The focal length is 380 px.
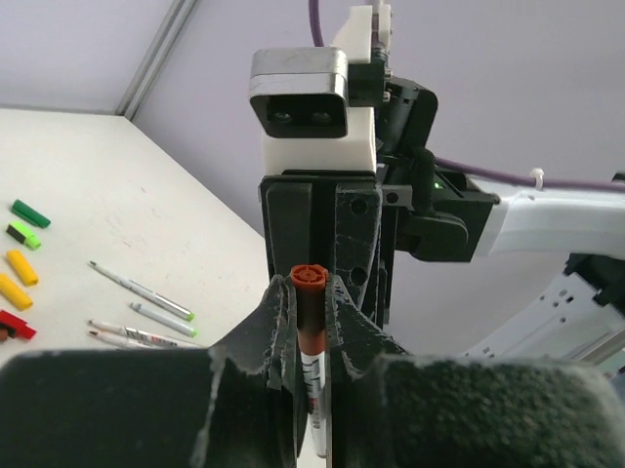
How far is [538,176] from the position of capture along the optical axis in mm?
332

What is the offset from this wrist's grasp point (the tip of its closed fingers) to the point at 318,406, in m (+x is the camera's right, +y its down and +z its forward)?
(0.002, 0.055, 0.016)

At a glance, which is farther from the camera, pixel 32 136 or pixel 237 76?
pixel 237 76

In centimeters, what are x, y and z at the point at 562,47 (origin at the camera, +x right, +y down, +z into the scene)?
(38.9, -29.7, 58.9)

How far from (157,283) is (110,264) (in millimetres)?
60

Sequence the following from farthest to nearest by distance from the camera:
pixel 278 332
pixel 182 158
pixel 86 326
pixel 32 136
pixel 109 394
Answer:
pixel 182 158 > pixel 32 136 > pixel 86 326 > pixel 278 332 > pixel 109 394

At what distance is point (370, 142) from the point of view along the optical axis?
0.189m

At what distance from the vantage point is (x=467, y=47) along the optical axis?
24.56 inches

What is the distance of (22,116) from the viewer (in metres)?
0.570

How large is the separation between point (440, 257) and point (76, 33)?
2.160 ft

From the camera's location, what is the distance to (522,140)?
63.5 cm

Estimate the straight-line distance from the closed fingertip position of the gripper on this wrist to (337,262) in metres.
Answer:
0.037

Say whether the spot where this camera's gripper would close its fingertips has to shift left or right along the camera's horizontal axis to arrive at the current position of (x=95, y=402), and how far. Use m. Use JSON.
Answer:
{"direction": "left", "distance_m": 0.018}

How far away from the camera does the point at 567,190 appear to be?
32.4cm

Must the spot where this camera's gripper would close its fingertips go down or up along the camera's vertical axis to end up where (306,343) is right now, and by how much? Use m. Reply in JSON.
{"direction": "down", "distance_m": 0.021}

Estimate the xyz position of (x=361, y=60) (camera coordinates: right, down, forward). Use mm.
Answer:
(21, -75, 161)

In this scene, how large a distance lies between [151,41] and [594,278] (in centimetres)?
82.3

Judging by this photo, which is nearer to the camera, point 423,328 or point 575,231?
point 575,231

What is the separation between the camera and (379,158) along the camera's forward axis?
0.254m

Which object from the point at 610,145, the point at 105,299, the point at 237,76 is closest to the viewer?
the point at 105,299

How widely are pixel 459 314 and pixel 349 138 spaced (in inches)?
26.28

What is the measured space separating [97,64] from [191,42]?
186 mm

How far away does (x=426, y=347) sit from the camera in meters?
0.801

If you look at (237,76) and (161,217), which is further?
(237,76)

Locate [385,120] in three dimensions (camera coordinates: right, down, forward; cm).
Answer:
(4.6, -7.5, 24.2)

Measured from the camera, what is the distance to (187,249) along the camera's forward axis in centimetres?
58.8

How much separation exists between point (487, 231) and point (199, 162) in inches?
26.17
